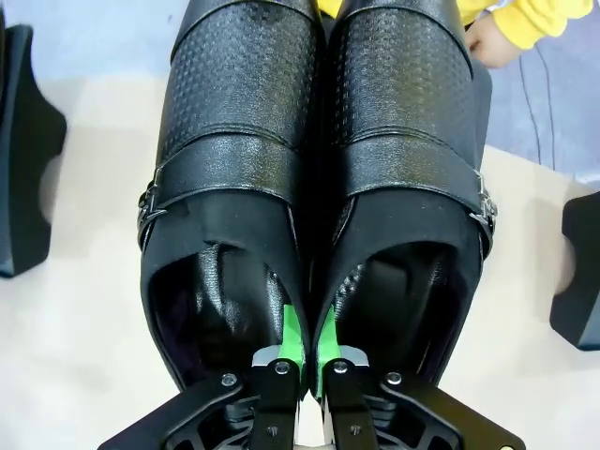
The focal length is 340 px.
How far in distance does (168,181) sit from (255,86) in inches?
1.80

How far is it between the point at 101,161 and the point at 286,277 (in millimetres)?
308

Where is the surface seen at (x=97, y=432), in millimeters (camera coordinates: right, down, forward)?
(-250, 247, 313)

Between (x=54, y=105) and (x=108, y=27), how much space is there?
1147 mm

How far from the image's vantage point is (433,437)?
78mm

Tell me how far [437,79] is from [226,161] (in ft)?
0.276

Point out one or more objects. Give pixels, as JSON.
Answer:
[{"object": "buckled shoes", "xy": [319, 187]}]

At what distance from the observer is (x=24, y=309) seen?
12.20 inches

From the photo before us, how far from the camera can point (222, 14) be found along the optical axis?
11.7 cm

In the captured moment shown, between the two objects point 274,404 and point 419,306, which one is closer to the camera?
point 274,404

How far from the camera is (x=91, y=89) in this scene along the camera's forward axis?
317 mm

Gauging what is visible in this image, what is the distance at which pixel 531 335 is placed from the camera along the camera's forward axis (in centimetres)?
33.6

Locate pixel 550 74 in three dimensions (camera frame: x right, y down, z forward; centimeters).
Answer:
(122.2, -77.0, 121.1)

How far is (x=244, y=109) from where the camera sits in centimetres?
11.2

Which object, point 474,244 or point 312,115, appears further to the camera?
point 312,115

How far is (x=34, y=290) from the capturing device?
1.021 ft

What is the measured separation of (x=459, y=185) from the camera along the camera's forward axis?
4.11 inches

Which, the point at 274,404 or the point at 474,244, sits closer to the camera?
the point at 274,404
